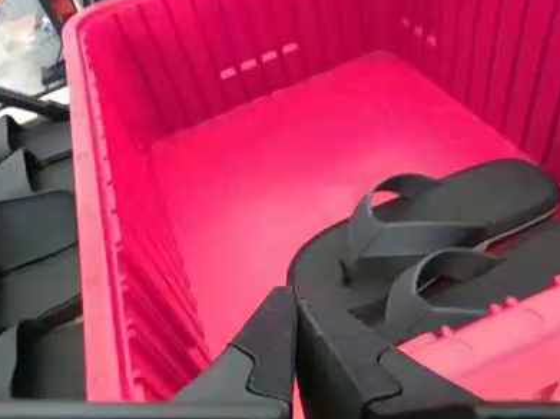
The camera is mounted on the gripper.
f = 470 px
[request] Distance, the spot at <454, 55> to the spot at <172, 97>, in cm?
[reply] 36.2 cm
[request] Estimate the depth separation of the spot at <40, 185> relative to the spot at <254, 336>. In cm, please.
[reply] 55.0 cm
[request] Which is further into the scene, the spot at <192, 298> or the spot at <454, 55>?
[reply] The spot at <454, 55>
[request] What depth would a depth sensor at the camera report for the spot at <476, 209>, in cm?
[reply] 46.5 cm
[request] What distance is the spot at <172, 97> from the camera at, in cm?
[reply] 64.0 cm
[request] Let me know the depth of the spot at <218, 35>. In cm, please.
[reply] 60.9 cm
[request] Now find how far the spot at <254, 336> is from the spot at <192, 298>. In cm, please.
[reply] 41.3 cm
